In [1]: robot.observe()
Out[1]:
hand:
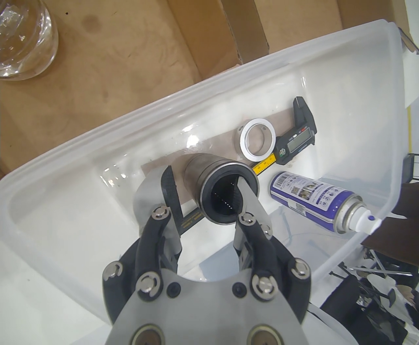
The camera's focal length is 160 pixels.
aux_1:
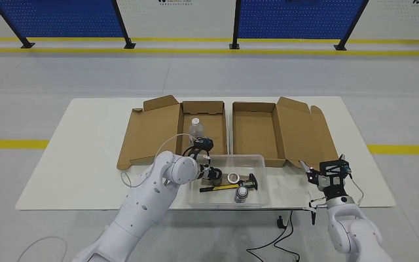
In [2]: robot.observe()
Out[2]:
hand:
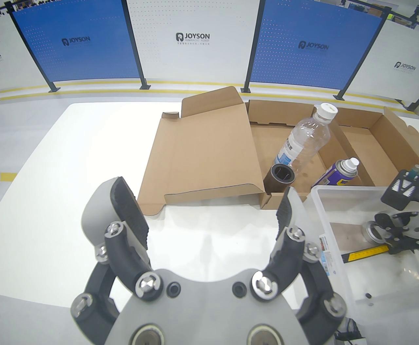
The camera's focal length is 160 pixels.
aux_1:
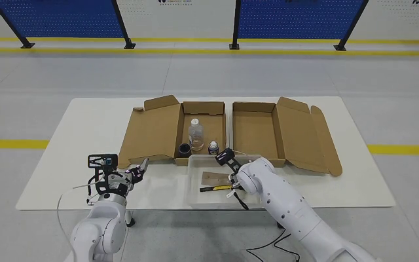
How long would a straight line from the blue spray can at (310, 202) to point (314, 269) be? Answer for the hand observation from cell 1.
68 millimeters
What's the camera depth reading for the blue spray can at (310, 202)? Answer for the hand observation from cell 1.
160 millimeters
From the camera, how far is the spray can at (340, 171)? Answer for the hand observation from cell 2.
289 millimeters
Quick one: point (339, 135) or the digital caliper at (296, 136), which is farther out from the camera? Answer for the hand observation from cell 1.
point (339, 135)
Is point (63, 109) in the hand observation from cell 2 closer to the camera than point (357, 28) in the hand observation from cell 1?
no
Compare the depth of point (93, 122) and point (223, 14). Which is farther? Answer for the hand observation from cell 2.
point (223, 14)
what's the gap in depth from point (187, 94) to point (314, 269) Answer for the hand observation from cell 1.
81 millimeters
